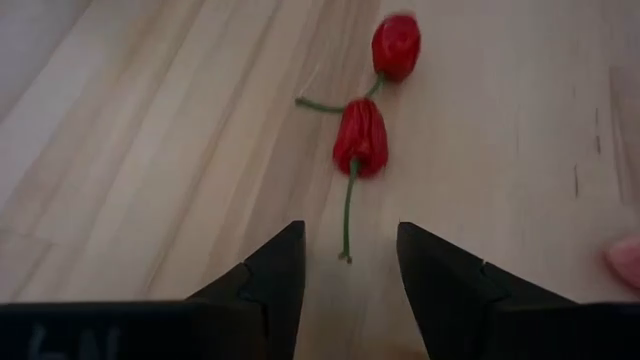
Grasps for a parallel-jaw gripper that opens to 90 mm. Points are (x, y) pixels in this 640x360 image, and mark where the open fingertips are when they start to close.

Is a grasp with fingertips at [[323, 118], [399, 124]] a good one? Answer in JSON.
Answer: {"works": true}

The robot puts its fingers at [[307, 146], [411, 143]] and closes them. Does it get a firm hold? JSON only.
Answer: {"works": true}

